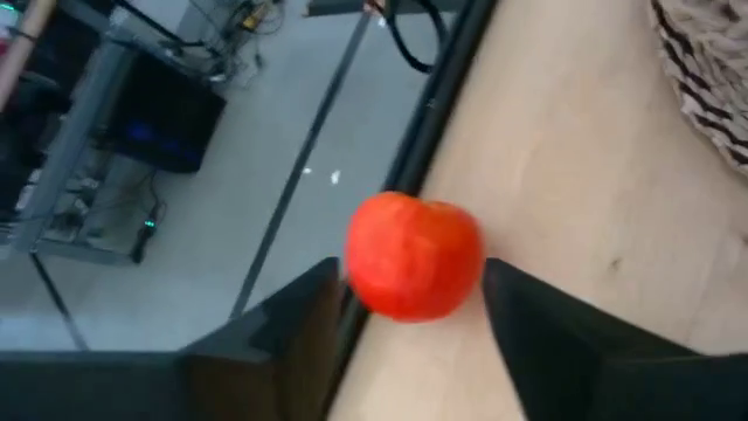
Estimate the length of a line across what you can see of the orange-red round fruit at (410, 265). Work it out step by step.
Actual span ≈ 6.0 cm
Endpoints: (398, 321), (425, 201)
Apparent span = sqrt((425 - 398)^2 + (321 - 201)^2) = 123 px
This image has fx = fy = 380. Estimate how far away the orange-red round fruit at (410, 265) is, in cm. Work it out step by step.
Depth = focal length * actual span / apparent span = 380 * 6.0 / 123 = 18.5 cm
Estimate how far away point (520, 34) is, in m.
0.254
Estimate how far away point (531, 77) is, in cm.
24.0
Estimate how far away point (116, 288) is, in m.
2.146
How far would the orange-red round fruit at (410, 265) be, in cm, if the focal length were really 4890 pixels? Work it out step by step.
Depth = focal length * actual span / apparent span = 4890 * 6.0 / 123 = 238.5 cm
